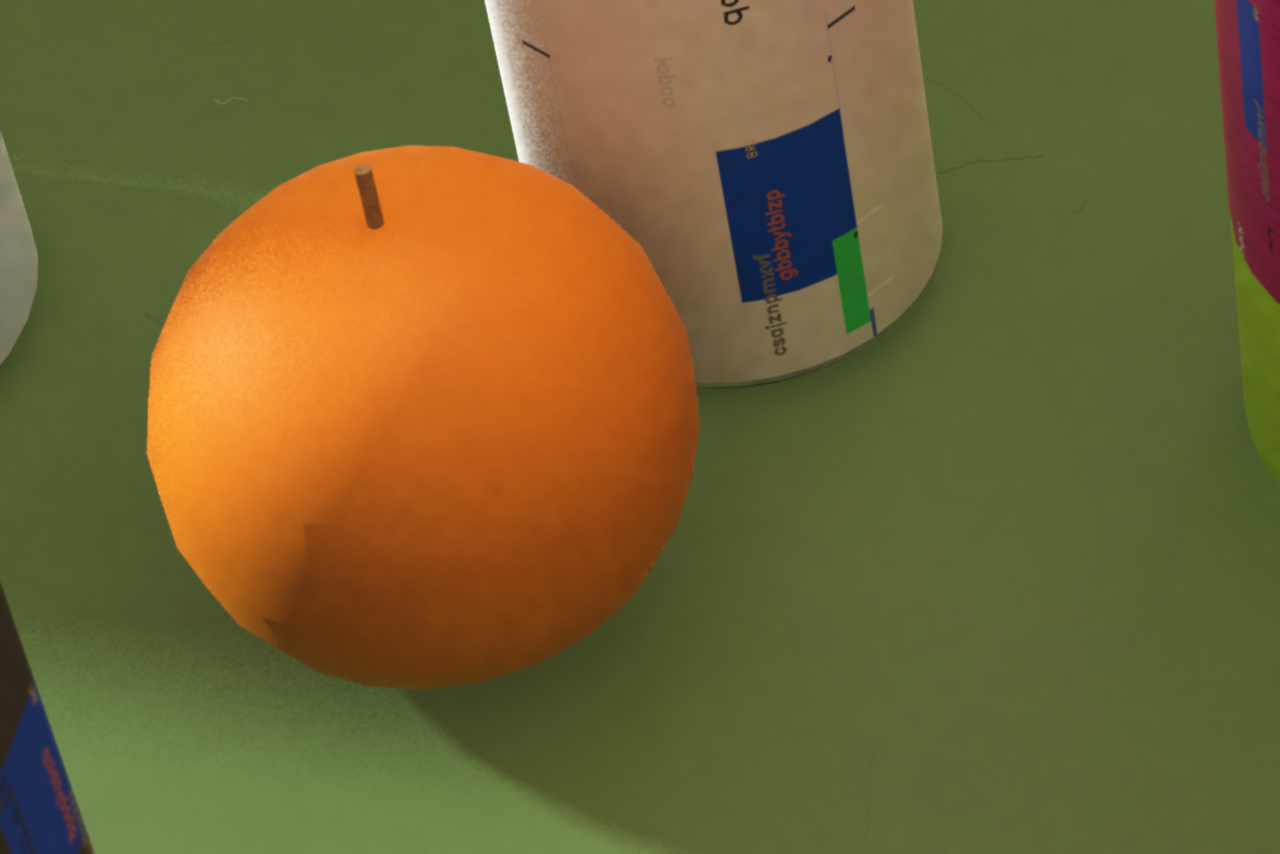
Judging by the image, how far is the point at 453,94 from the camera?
767 millimetres

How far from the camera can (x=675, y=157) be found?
66.1 cm

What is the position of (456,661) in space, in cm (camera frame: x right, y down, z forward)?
(-2.7, 3.4, 62.7)

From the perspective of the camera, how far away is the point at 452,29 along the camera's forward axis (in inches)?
30.74

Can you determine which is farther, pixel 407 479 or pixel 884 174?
pixel 884 174

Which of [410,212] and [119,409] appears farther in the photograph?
[119,409]

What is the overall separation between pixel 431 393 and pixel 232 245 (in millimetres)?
45

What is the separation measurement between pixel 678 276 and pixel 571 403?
70 mm

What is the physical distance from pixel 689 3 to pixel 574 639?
95 millimetres

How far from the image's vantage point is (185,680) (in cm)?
66.8

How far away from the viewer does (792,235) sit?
26.52 inches

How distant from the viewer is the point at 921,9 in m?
0.765

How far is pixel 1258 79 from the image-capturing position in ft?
1.995

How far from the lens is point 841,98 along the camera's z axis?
663 millimetres

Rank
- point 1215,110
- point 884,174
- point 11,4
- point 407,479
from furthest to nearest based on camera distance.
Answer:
1. point 11,4
2. point 1215,110
3. point 884,174
4. point 407,479

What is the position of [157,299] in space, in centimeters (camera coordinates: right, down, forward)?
(-8.2, -2.2, 73.7)

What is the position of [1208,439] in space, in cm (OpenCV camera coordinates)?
(8.8, 0.2, 67.3)

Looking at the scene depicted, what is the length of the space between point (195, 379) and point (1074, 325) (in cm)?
15.4

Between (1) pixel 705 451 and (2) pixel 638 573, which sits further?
(1) pixel 705 451

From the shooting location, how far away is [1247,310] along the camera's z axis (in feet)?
2.134

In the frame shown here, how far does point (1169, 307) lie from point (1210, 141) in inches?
1.66

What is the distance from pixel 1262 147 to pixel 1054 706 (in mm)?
88

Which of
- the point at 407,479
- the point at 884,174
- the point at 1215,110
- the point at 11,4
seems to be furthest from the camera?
the point at 11,4
